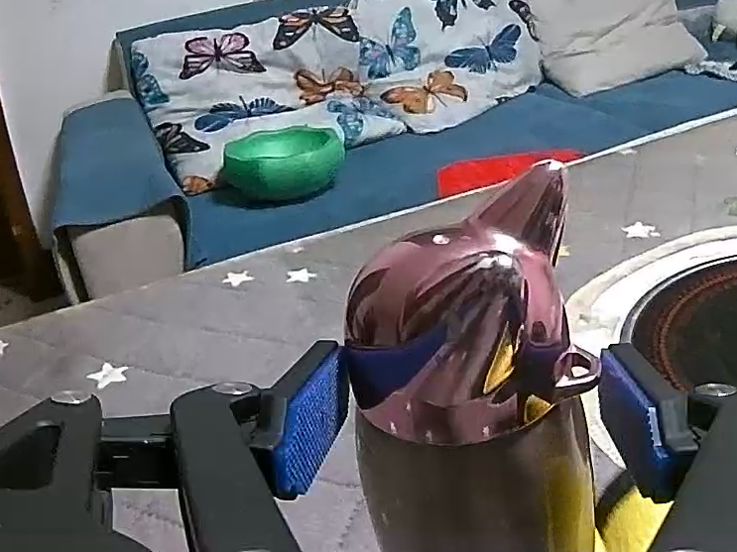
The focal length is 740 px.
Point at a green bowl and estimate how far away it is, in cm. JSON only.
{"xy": [292, 163], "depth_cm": 144.1}
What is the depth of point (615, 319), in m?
0.459
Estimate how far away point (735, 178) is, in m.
0.639
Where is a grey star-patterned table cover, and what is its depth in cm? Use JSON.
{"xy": [242, 319], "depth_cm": 48.9}
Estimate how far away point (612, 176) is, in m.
0.664
